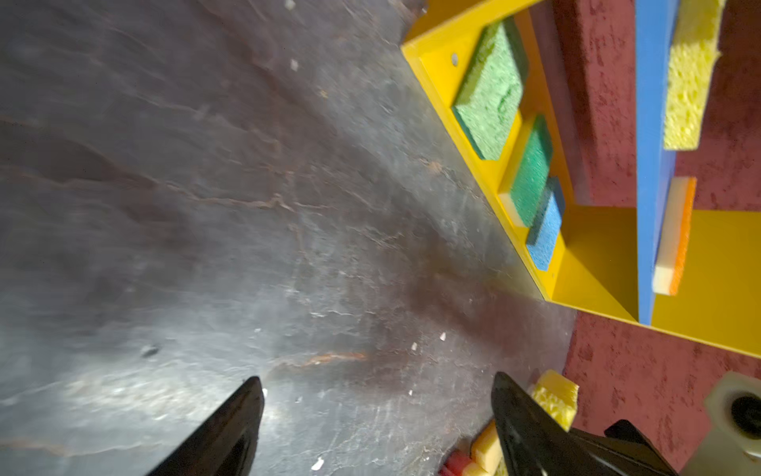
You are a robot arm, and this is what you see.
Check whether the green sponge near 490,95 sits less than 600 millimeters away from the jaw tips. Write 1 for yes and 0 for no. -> 1
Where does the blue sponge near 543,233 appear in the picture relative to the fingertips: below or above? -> Above.
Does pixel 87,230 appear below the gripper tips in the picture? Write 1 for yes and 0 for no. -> 0.
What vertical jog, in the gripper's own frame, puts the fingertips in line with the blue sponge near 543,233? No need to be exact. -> Down by 9 centimeters.
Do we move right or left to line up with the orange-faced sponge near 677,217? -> Right!
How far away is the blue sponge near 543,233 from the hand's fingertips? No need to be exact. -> Approximately 39 centimeters.
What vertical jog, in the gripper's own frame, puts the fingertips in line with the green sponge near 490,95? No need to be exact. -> Up by 9 centimeters.
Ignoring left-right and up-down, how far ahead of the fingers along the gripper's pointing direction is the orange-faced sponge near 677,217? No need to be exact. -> 21 centimeters.
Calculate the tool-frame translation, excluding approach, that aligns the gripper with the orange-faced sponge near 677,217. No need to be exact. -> Right by 34 centimeters, down by 3 centimeters.
